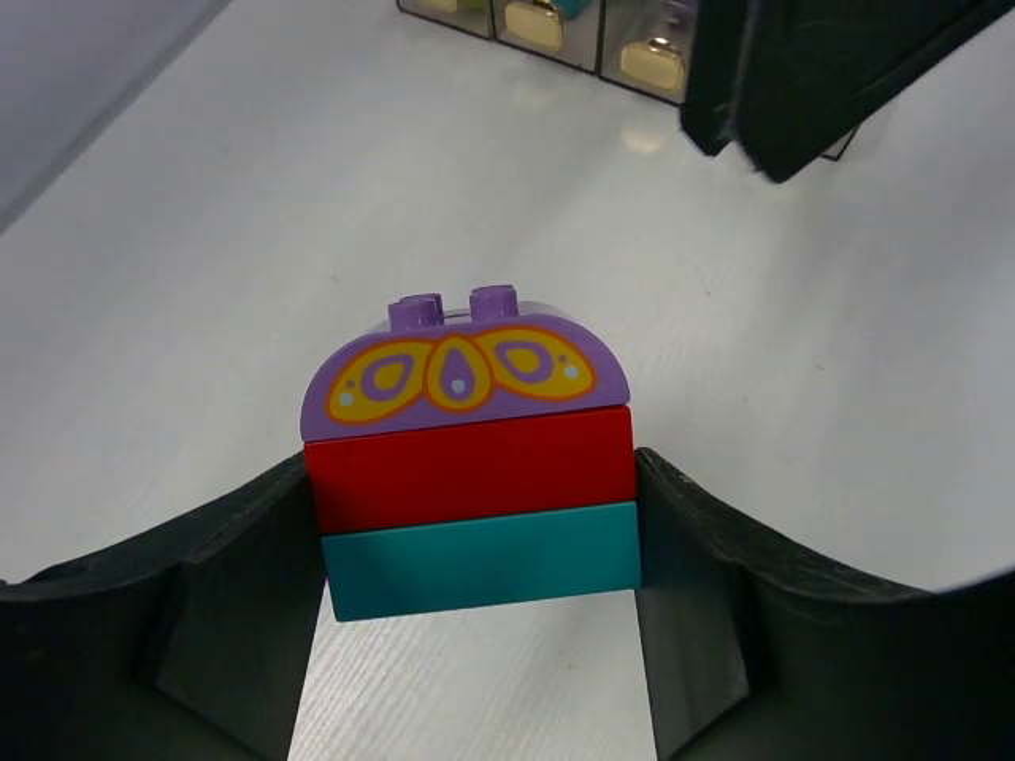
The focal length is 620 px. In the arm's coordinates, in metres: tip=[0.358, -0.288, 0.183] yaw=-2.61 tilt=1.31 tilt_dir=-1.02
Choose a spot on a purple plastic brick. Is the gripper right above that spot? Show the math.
Purple plastic brick: at (417, 316)
Going straight down, the gripper lands at: (478, 460)
Gap right in the image ≈ -0.009 m
Gap up in the image ≈ 0.019 m
Image right, in the arm's axes = (cos(yaw), sin(yaw)) = (cos(-2.61), sin(-2.61)) = (-0.862, -0.507)
Image up, in the arm's axes = (-sin(yaw), cos(yaw)) = (0.507, -0.862)
Move = gap right × image right + gap up × image up = -0.009 × (-0.862, -0.507) + 0.019 × (0.507, -0.862) = (0.017, -0.012) m
New position = tip + move = (0.358, -0.288) + (0.017, -0.012) = (0.375, -0.300) m
Distance to move = √(0.017² + (-0.012)²) = 0.021 m
Lined up (within 0.02 m)? 0.021 ≥ 0.02, so no
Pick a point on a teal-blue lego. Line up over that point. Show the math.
Teal-blue lego: at (579, 550)
Going straight down, the gripper lands at: (478, 460)
Gap right in the image ≈ 0.023 m
Gap up in the image ≈ -0.025 m
Image right, in the arm's axes = (cos(yaw), sin(yaw)) = (cos(-2.61), sin(-2.61)) = (-0.862, -0.507)
Image up, in the arm's axes = (-sin(yaw), cos(yaw)) = (0.507, -0.862)
Move = gap right × image right + gap up × image up = 0.023 × (-0.862, -0.507) + (-0.025) × (0.507, -0.862) = (-0.033, 0.010) m
New position = tip + move = (0.358, -0.288) + (-0.033, 0.010) = (0.325, -0.278) m
Distance to move = √((-0.033)² + 0.010²) = 0.034 m
Lined up already (within 0.02 m)? 0.034 ≥ 0.02, so no
